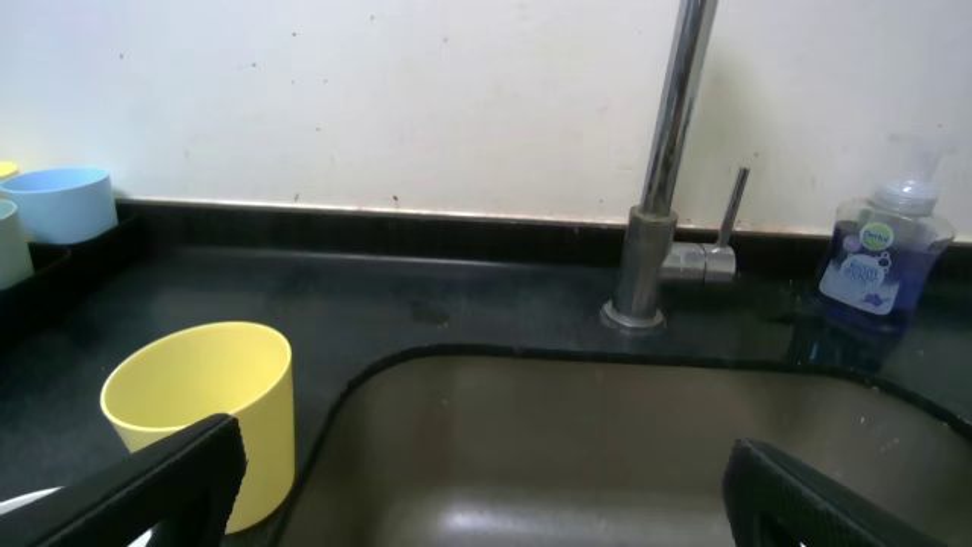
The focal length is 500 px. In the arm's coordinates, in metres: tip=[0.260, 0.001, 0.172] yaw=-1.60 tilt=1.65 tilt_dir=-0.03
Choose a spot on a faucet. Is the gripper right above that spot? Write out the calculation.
Faucet: pixel (667, 167)
Spot straight below the gripper: below the picture
Error right in the picture: about 0.112 m
Error up in the picture: about 0.284 m
Picture right, in the arm's axes = (cos(yaw), sin(yaw)) = (cos(-1.60), sin(-1.60)) = (-0.029, -1.000)
Picture up, in the arm's axes = (-sin(yaw), cos(yaw)) = (1.000, -0.029)
Move = error right * picture right + error up * picture up = 0.112 * (-0.029, -1.000) + 0.284 * (1.000, -0.029) = (0.281, -0.120) m
New position = tip + move = (0.260, 0.001) + (0.281, -0.120) = (0.541, -0.119) m
Length of the move = sqrt(0.281^2 + (-0.120)^2) = 0.306 m
Lined up (within 0.02 m)? 0.306 >= 0.02, so no
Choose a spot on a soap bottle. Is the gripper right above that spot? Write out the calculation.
Soap bottle: pixel (884, 249)
Spot straight below the gripper: below the picture
Error right in the picture: about 0.294 m
Error up in the picture: about 0.296 m
Picture right, in the arm's axes = (cos(yaw), sin(yaw)) = (cos(-1.60), sin(-1.60)) = (-0.029, -1.000)
Picture up, in the arm's axes = (-sin(yaw), cos(yaw)) = (1.000, -0.029)
Move = error right * picture right + error up * picture up = 0.294 * (-0.029, -1.000) + 0.296 * (1.000, -0.029) = (0.287, -0.303) m
New position = tip + move = (0.260, 0.001) + (0.287, -0.303) = (0.547, -0.302) m
Length of the move = sqrt(0.287^2 + (-0.303)^2) = 0.417 m
Lined up (within 0.02 m)? 0.417 >= 0.02, so no
